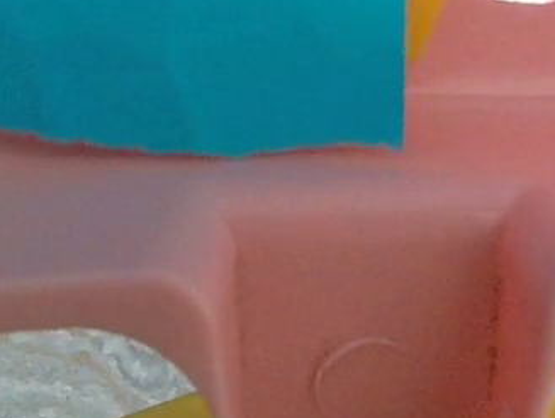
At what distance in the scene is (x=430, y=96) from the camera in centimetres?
7.1

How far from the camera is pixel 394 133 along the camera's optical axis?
0.063 meters

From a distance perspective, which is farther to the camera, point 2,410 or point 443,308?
point 2,410

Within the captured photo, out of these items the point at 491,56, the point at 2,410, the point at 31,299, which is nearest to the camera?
the point at 31,299

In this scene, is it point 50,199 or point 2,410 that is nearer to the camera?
point 50,199

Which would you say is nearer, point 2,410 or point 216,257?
point 216,257

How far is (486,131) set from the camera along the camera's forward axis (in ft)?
0.212

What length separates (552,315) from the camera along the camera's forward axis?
48 millimetres

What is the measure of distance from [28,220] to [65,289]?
0.034 feet

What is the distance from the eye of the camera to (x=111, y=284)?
50 millimetres

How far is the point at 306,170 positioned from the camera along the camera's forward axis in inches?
2.40

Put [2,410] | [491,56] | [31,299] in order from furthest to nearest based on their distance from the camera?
[2,410] → [491,56] → [31,299]

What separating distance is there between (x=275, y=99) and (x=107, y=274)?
0.080 ft

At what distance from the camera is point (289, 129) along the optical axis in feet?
0.214

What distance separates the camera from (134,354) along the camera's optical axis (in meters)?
0.426

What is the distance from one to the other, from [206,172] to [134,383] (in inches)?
15.19

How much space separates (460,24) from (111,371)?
0.384 meters

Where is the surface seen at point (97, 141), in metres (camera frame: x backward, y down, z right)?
(-0.068, -0.007, -0.018)

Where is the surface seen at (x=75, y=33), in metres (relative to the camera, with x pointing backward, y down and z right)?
(-0.067, -0.017, -0.020)

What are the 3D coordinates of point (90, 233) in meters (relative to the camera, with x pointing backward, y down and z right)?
(-0.055, 0.002, -0.014)

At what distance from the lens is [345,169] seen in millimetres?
61

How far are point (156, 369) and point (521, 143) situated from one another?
39.8 centimetres
